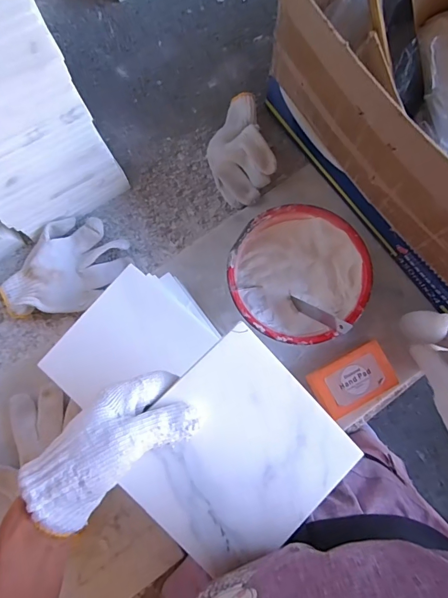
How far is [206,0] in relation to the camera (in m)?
0.594

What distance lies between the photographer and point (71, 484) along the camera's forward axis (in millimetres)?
244

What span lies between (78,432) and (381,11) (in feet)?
1.517

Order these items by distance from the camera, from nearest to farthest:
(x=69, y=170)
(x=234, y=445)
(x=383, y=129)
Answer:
(x=234, y=445) → (x=383, y=129) → (x=69, y=170)

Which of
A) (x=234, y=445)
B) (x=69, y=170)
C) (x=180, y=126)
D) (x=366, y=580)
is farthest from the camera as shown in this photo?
(x=180, y=126)

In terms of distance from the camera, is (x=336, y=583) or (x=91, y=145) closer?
(x=336, y=583)

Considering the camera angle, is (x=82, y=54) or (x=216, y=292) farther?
(x=82, y=54)

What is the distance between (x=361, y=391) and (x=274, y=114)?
1.269 feet

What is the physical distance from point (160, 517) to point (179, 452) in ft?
0.163

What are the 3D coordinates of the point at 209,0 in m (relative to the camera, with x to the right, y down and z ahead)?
(-0.023, -0.463, 0.595)

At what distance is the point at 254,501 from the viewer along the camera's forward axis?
30.4 centimetres

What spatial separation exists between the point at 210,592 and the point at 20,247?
0.467 metres

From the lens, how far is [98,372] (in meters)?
0.402

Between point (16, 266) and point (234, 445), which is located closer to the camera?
point (234, 445)

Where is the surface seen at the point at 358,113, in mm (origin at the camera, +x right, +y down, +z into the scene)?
(129, -177, 366)

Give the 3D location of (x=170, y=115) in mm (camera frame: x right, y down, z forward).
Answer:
(-79, -270, 565)

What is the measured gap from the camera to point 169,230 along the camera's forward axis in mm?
530

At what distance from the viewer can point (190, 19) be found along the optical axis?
591 mm

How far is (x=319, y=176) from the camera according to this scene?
1.732ft

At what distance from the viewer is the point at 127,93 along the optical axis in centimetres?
57.0

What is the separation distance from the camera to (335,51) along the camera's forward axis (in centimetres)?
34.5

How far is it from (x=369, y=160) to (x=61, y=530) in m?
0.419

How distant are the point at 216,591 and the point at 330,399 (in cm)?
24.7
